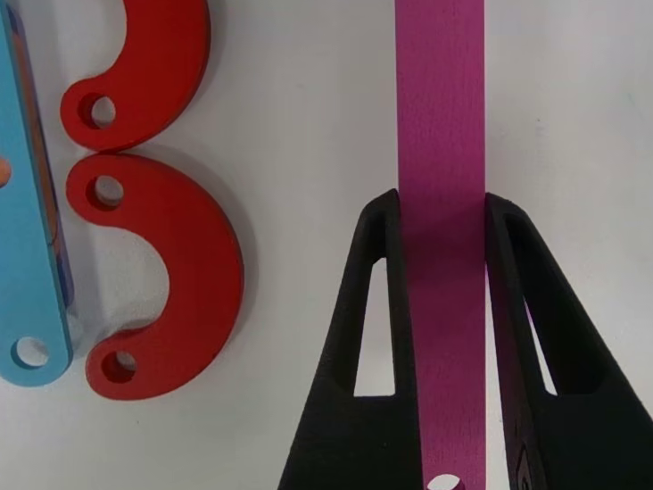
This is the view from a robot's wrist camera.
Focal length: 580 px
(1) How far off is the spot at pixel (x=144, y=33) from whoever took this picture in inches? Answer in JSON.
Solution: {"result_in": 6.3}
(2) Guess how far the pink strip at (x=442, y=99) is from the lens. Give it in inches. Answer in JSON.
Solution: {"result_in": 4.8}
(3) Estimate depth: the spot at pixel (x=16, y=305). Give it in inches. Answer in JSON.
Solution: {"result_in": 6.6}
